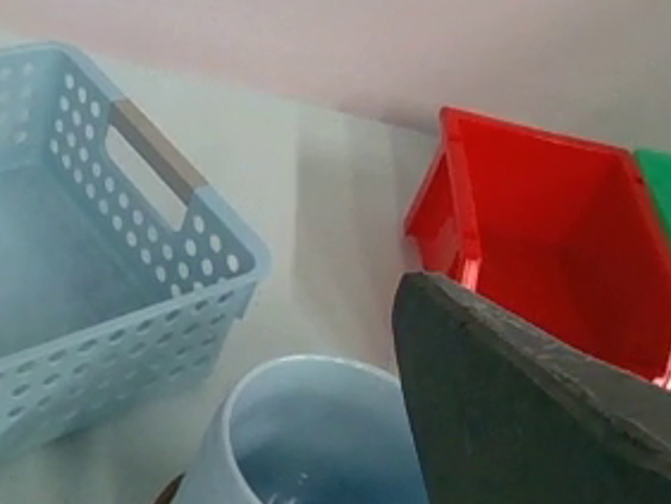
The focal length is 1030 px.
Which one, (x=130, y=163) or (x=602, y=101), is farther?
(x=602, y=101)

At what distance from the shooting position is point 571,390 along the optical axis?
4.11 inches

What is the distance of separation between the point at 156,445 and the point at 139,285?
0.101 metres

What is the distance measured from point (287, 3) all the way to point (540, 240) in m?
0.235

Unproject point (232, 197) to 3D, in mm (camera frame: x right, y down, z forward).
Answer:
(-67, -35, 658)

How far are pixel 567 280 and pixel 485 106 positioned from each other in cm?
15.8

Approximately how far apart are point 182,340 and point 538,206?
0.297 meters

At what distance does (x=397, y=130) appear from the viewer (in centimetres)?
78.3

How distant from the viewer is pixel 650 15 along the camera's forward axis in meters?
0.743

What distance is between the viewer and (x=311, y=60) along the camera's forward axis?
2.497ft

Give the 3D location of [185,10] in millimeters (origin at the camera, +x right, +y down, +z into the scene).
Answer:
(-109, -175, 734)

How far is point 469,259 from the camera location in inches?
21.93

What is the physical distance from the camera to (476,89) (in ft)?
2.546

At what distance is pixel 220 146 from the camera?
69.7 cm

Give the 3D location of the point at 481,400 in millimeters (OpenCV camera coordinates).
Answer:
(15, 16, 122)

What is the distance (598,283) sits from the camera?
0.664m

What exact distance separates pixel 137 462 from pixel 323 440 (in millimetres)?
104

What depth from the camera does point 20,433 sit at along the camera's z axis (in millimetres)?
448

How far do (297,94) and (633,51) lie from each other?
9.17 inches
